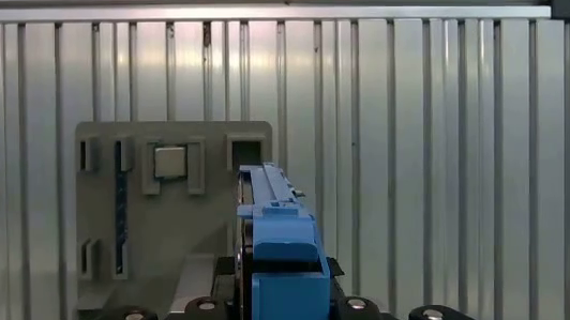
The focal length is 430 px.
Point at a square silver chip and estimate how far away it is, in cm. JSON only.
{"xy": [175, 162], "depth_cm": 44.4}
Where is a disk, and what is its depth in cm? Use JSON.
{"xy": [281, 280], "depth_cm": 11.2}
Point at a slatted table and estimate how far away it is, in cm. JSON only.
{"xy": [441, 173], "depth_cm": 46.6}
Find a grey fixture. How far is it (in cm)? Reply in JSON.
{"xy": [175, 216], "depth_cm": 45.1}
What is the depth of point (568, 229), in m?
0.47
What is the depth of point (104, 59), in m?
0.46
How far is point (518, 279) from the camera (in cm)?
47.0
